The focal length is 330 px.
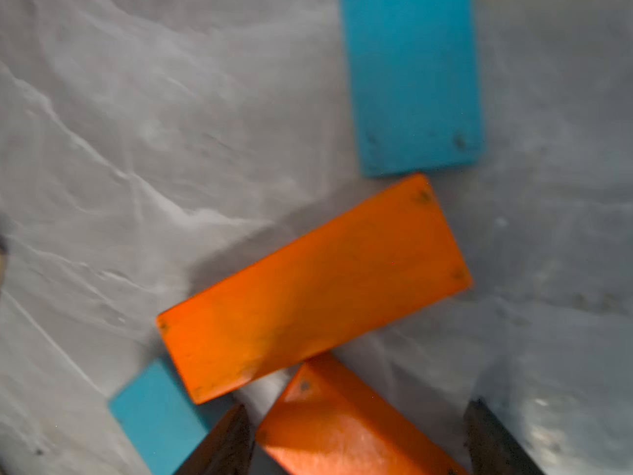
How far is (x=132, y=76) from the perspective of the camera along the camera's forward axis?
0.118m

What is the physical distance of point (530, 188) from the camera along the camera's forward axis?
0.080 m

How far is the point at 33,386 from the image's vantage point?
15.3cm

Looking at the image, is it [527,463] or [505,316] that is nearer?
[527,463]

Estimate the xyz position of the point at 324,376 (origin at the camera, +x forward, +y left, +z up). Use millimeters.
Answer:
(93, -3, -36)

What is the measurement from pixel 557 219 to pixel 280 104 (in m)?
0.084

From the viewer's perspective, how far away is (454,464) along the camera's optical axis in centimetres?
9.4

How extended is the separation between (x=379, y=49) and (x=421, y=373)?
0.083 m

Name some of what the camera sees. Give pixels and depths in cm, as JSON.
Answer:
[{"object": "orange block", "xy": [356, 456], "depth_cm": 8.9}, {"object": "blue block", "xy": [152, 415], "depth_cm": 11.6}]

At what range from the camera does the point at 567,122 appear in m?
0.076

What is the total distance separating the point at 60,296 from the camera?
0.142m

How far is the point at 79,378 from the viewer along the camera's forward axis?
14.4 centimetres

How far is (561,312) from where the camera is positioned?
81mm

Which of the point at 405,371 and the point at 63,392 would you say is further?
the point at 63,392

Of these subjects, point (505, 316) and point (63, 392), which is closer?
point (505, 316)

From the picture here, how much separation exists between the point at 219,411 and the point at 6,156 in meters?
0.122

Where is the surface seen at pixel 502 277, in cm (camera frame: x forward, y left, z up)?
(8.5, -5.1, -1.0)

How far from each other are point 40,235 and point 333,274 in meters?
0.123
